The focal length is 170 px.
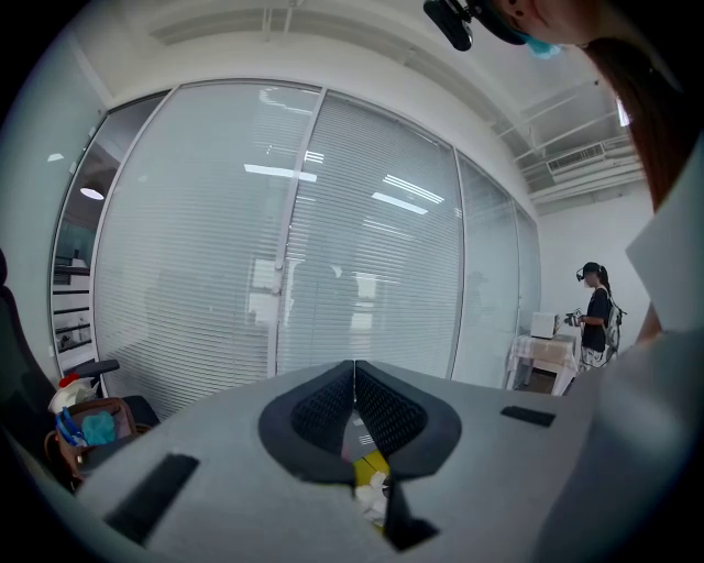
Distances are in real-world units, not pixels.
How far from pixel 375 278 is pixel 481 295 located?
0.893 meters

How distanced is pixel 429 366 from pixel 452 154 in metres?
1.591

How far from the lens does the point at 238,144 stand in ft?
1.839

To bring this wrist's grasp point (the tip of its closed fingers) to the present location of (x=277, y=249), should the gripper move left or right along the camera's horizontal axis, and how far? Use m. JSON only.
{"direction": "left", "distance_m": 0.311}

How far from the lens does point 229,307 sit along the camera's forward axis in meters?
0.565

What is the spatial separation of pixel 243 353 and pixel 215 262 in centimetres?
38.8

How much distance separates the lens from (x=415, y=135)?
91.8 centimetres

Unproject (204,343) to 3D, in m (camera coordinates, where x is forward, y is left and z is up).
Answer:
(0.518, 0.609, -0.262)

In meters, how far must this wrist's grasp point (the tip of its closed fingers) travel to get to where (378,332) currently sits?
0.702

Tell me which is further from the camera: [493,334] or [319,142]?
[493,334]

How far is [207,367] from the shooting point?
0.515 meters

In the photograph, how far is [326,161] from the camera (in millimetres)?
710

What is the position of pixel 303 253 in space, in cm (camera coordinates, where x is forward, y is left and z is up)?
(66.8, 20.8, 10.9)

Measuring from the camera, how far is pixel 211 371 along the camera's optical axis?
520 millimetres

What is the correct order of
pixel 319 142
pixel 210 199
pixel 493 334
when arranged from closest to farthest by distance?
pixel 210 199, pixel 319 142, pixel 493 334

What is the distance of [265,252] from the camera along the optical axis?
0.617m

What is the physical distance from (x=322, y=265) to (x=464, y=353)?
1122mm

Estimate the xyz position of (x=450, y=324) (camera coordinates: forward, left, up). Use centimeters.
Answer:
(94.0, -61.4, -28.6)

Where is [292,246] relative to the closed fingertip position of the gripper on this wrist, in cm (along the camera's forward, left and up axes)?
(54.4, 25.9, 18.9)

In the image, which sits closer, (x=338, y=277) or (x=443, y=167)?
(x=338, y=277)

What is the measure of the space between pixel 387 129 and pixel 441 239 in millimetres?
799

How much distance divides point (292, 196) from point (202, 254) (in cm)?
44.3

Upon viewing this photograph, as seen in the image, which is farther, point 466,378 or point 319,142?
point 466,378

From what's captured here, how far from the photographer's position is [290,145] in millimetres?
649

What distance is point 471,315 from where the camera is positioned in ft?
3.285

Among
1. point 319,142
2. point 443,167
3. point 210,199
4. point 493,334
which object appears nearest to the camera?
point 210,199

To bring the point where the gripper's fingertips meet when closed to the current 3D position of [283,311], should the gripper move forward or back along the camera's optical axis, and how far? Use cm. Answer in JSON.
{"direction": "forward", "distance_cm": 52.5}
